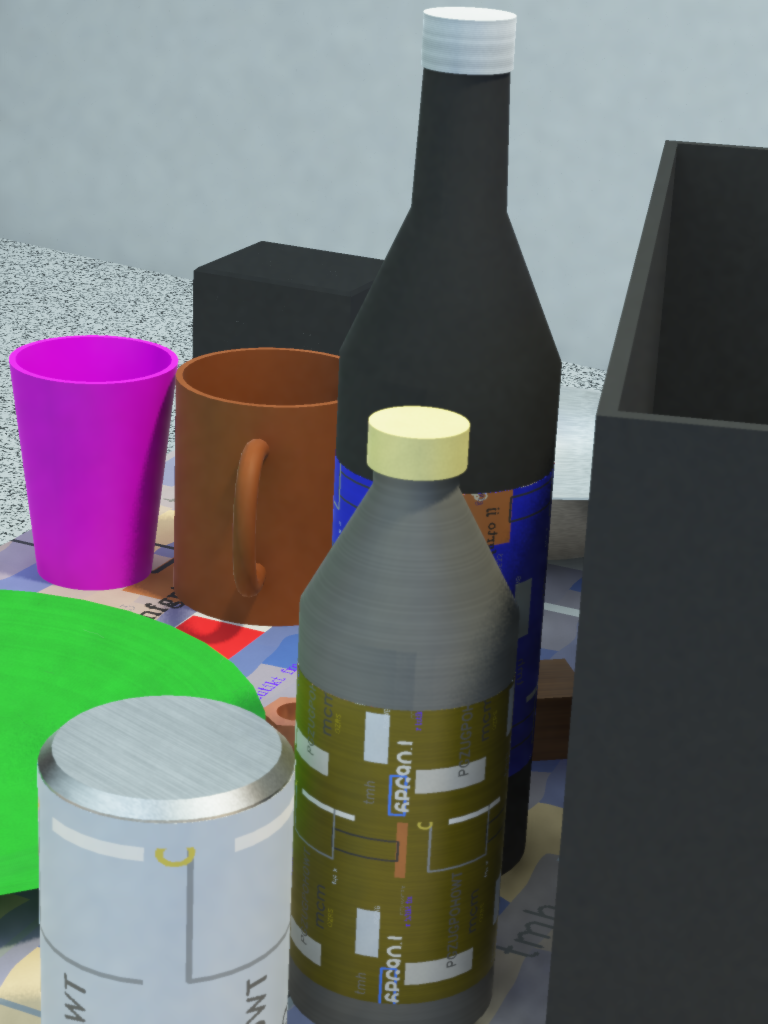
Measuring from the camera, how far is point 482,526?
0.718 meters

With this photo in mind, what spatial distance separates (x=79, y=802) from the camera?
0.594 meters

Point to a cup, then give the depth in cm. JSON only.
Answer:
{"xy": [93, 454], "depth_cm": 97.3}

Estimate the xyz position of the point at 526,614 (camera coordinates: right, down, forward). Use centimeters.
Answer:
(4.9, 3.5, 74.4)

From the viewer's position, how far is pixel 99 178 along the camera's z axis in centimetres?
398.6

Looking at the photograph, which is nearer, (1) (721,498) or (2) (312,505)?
(1) (721,498)

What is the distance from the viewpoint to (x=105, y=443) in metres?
0.971

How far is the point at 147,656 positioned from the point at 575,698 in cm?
33.6

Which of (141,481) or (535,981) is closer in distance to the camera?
(535,981)

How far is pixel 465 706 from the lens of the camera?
0.640 meters

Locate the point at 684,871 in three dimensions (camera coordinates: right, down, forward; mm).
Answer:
(85, 102, 612)

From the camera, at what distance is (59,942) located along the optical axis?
2.023 feet

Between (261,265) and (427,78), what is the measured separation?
1.698 m

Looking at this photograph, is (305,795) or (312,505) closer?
(305,795)

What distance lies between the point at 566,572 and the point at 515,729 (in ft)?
0.986

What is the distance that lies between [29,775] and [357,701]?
0.754 feet

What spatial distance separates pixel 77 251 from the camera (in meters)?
4.065

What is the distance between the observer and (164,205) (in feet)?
12.858
